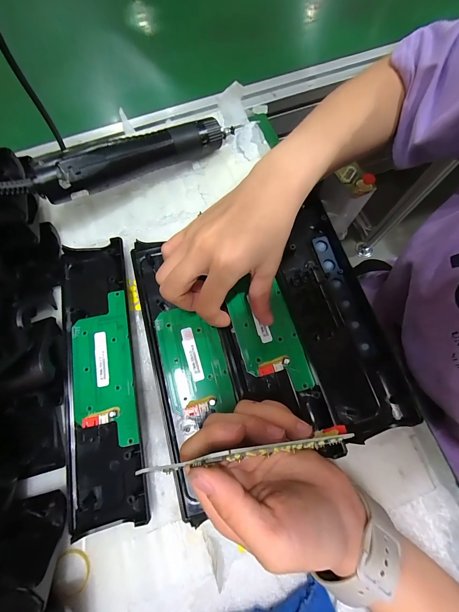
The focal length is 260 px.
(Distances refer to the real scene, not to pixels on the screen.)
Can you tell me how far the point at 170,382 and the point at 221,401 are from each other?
1.93 inches

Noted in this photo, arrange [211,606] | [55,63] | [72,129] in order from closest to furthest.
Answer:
[211,606] → [55,63] → [72,129]

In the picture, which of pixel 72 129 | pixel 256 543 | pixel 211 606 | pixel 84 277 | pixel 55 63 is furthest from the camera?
pixel 72 129

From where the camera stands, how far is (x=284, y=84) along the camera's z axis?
360mm

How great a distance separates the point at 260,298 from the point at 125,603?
0.26 m

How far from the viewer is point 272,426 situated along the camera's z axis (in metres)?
0.16

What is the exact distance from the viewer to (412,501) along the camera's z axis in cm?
21.4

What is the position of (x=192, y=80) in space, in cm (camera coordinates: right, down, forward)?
(-18.9, -114.1, 133.9)

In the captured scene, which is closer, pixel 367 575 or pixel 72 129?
pixel 367 575

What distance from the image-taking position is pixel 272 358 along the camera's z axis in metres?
0.24

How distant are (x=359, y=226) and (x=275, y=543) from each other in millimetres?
1191

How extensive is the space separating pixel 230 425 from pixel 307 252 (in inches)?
7.73

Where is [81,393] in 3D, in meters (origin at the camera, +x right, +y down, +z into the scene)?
(-0.131, 0.077, 0.233)

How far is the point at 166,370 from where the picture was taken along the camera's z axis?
24.1 cm

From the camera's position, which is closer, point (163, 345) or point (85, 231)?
point (163, 345)

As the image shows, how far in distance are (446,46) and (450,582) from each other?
394 millimetres

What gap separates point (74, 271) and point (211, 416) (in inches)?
8.29

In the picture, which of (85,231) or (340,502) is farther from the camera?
(85,231)

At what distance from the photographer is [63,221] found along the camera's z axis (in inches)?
11.53

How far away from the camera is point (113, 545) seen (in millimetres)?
210

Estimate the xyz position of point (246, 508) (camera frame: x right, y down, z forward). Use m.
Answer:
(0.009, 0.105, 0.137)

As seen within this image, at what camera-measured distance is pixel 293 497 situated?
0.15 meters

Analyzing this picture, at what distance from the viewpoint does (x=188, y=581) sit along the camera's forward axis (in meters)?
0.20
